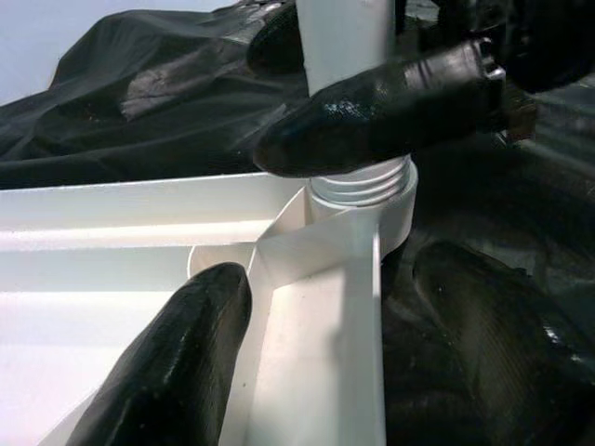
the depth at pixel [104, 84]? Use millimetres. A rough figure will do. Digits only. Answer: 358
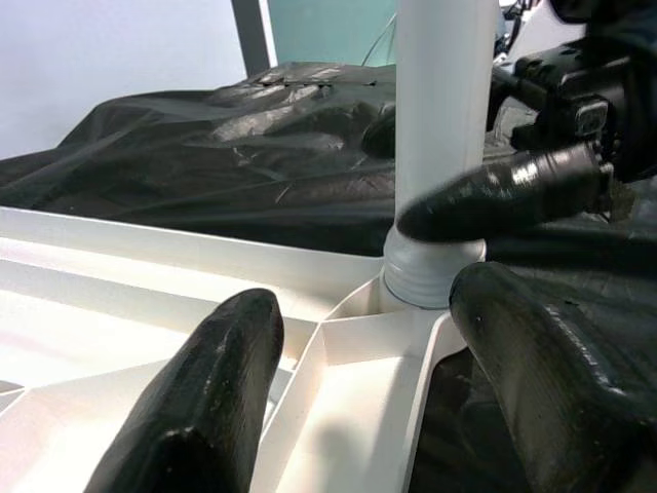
the depth at pixel [274, 172]? Use millimetres. A rough figure will do. Digits only. Answer: 357
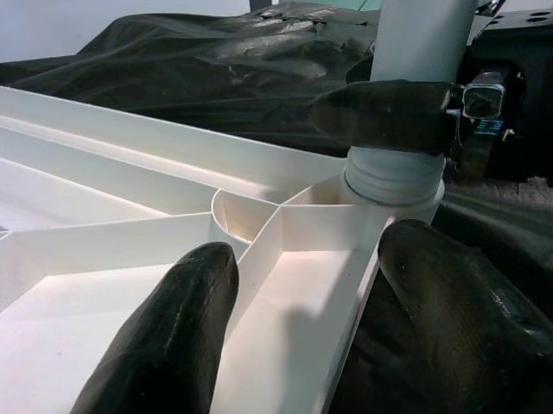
the depth at pixel [502, 123]? Use millimetres. A rough figure will do. Digits only. Answer: 118
